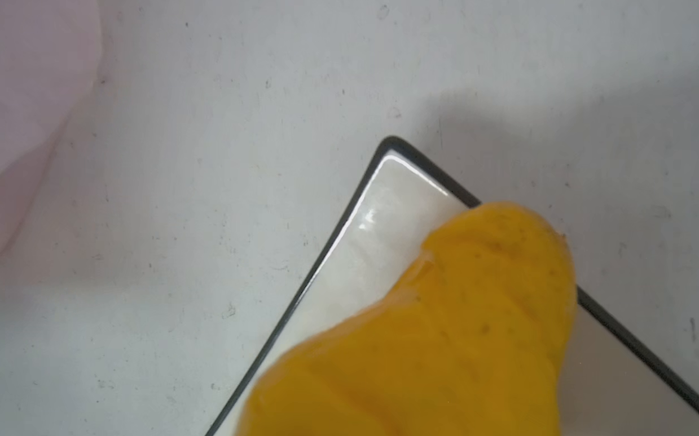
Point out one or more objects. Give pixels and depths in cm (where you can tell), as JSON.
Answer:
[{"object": "yellow pear", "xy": [417, 404]}, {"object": "white board", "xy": [382, 223], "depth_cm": 12.5}]

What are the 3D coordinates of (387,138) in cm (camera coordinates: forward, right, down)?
(12.5, 1.3, -2.4)

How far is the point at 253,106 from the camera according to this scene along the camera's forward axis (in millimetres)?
152

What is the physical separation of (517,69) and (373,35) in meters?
0.048

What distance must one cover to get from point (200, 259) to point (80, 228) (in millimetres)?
77

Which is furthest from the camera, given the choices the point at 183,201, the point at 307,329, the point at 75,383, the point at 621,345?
the point at 75,383

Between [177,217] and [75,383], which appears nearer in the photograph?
[177,217]

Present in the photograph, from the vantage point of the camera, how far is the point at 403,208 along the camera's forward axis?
0.121 metres

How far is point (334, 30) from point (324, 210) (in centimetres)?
5.7

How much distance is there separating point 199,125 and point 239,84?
25 mm

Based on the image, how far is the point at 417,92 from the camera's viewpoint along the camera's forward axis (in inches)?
4.75

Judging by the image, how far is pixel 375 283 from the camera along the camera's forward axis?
12.5cm

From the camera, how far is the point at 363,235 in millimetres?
129

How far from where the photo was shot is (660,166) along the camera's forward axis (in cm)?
9.0

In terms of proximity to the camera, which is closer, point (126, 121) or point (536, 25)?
point (536, 25)

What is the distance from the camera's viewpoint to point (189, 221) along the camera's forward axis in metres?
0.171

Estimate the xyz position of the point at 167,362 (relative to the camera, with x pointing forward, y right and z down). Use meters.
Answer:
(0.183, -0.082, 0.063)

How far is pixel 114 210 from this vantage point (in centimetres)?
19.2
